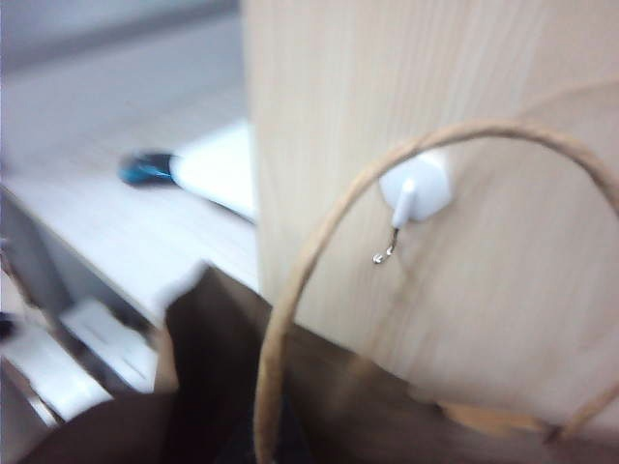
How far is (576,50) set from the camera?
0.12 m

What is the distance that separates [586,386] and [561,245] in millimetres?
64

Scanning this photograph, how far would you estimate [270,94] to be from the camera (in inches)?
7.82

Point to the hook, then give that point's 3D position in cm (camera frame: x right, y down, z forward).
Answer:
[418,188], at (3.9, -1.6, 16.8)

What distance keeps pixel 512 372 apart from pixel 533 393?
1.2 centimetres

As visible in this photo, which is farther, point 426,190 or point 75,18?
point 75,18

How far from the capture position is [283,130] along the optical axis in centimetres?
20.4

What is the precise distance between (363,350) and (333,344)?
0.02 metres

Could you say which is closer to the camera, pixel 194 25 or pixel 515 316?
pixel 515 316

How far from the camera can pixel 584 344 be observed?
0.16 m

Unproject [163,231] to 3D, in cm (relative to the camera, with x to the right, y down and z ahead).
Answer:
(-18.9, 0.1, 55.0)

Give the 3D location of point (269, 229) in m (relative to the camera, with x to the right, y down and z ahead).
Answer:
(-0.026, -0.001, 0.250)

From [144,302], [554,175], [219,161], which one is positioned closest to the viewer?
[554,175]

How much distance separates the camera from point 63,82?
634mm

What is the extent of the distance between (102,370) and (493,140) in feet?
2.44

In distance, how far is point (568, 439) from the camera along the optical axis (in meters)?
0.19

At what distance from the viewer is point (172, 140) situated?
71.8 cm

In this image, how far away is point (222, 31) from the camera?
82.4cm
